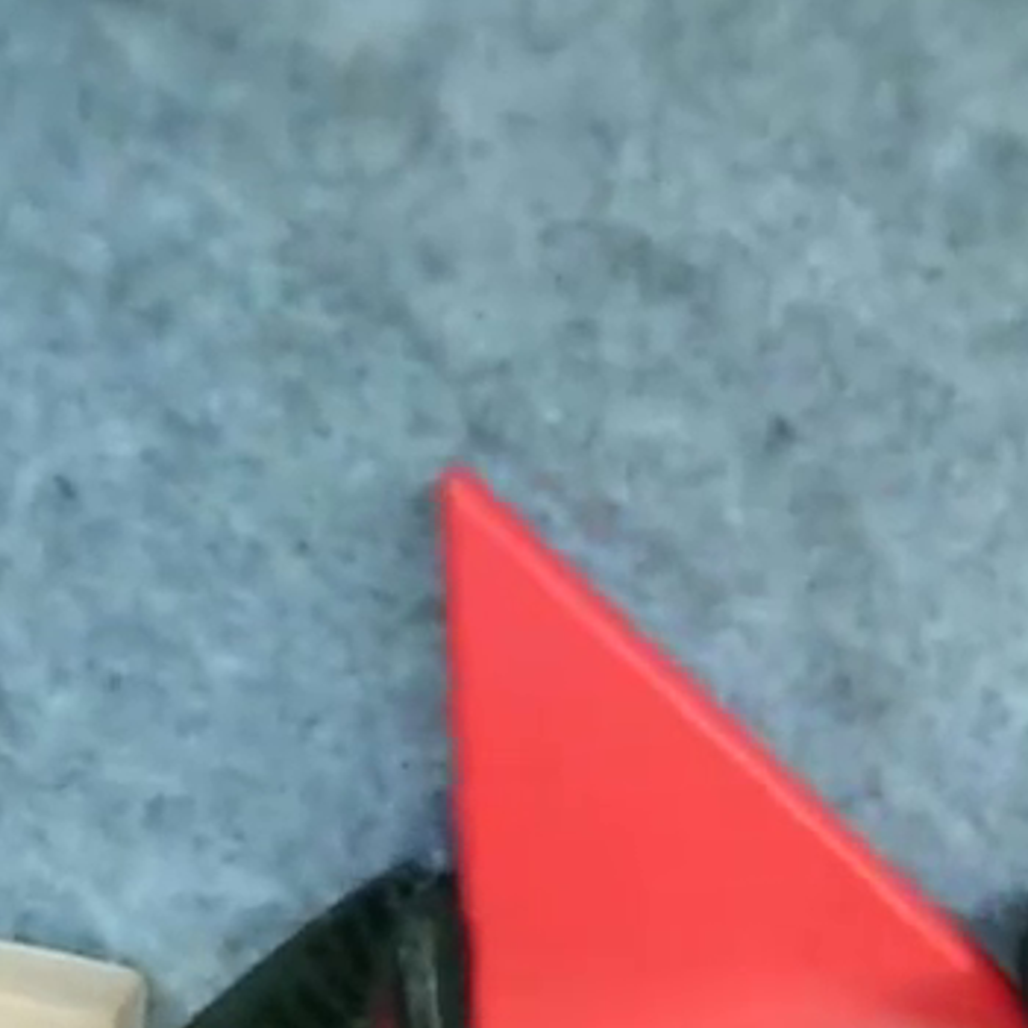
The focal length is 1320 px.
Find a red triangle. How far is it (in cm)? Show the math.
Position in the image: (726, 1023)
Endpoints: (464, 913), (913, 891)
Apparent span = √((913 − 464)² + (913 − 891)²) = 450 px
Physical span ≈ 3.7 cm
Depth = focal length × physical span ÷ apparent span = 1320 × 3.7 ÷ 450 = 10.9 cm
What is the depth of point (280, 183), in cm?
10.3
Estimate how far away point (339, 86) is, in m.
0.101
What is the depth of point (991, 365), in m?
0.106
